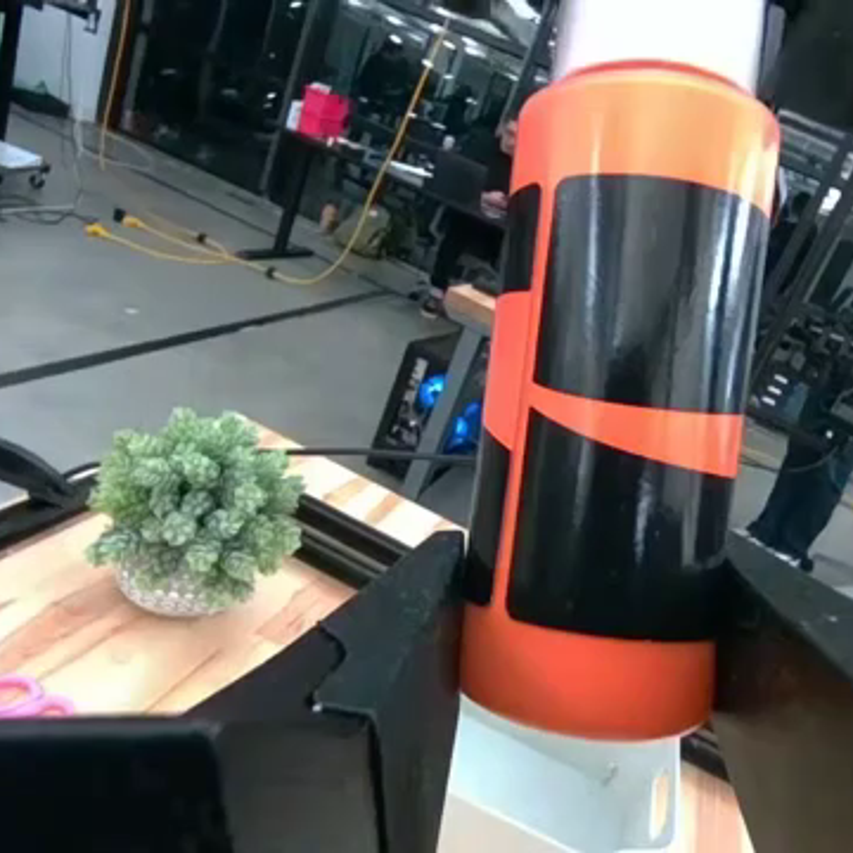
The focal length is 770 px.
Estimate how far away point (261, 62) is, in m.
4.875
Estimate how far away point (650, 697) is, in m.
0.086
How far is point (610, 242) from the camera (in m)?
0.089
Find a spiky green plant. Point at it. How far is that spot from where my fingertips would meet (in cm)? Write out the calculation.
Where the fingertips would meet: at (585, 568), depth ≈ 11.0 cm
Spiky green plant: at (195, 496), depth ≈ 50.2 cm
Forward = object depth - fingertip depth = 50.2 - 11.0 = 39.2 cm
Right of the fingertips ≈ -21.9 cm
Down from the fingertips ≈ 2.2 cm
Distance = √(forward² + right² + down²) = √(39.2² + (-21.9)² + 2.2²) = 45.0 cm
